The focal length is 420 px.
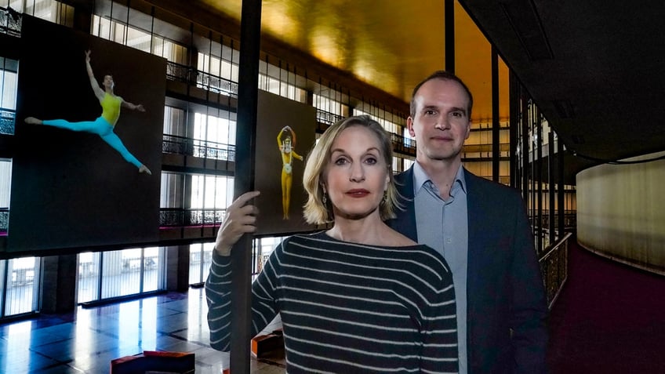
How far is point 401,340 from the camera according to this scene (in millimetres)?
1124

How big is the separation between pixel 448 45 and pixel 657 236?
1186 cm

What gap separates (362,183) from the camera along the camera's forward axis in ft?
4.03

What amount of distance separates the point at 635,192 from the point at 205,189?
44.8 feet

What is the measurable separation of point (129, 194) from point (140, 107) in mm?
2342

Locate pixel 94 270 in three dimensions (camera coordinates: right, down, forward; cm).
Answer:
(-756, 264, 1338)

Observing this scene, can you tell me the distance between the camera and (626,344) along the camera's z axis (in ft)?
18.0

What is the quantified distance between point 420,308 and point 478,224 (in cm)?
63

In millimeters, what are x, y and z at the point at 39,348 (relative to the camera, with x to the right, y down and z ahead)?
(-6377, 3517, 9164)

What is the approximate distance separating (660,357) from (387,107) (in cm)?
1904

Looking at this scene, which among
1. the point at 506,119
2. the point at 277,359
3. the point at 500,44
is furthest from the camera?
the point at 506,119

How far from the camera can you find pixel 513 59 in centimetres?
332

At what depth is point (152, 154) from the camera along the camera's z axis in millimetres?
11727

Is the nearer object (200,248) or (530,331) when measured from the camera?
(530,331)

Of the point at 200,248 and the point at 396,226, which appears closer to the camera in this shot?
the point at 396,226

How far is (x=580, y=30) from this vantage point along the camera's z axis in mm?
2854

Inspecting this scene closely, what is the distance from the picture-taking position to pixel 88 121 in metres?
10.3

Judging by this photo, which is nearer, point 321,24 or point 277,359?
point 277,359

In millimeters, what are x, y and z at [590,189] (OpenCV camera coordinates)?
(10184, 93, 16641)

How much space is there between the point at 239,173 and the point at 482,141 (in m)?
30.3

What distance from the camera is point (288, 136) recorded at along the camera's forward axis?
15.5m

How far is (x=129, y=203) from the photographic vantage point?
11156 mm

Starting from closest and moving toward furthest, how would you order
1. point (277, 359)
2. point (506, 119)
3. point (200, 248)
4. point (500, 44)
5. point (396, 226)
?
point (396, 226) < point (500, 44) < point (277, 359) < point (200, 248) < point (506, 119)
